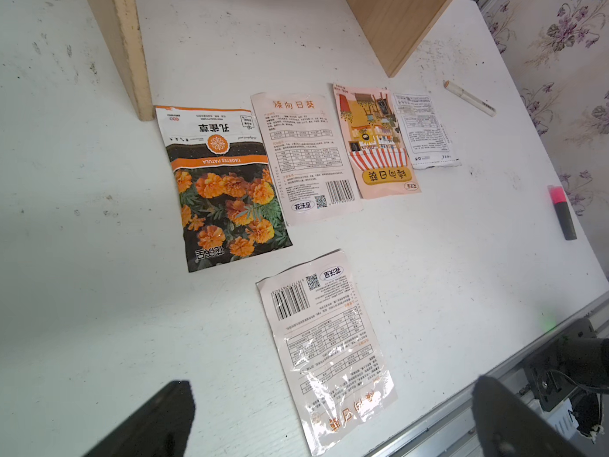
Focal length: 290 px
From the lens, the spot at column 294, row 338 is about 318 millimeters away.
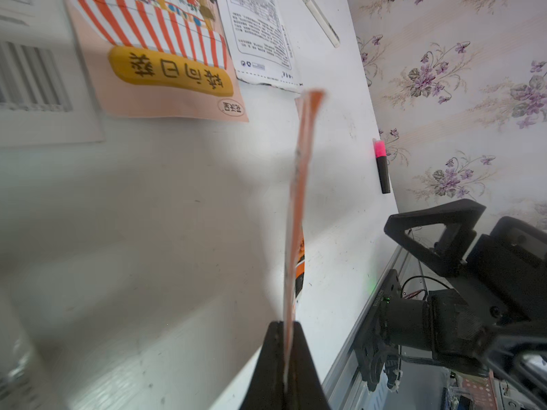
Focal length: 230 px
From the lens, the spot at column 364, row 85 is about 493 millimeters away.
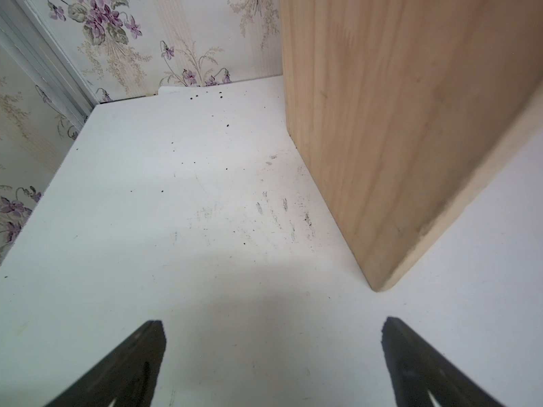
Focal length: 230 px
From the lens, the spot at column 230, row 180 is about 247 millimeters away.
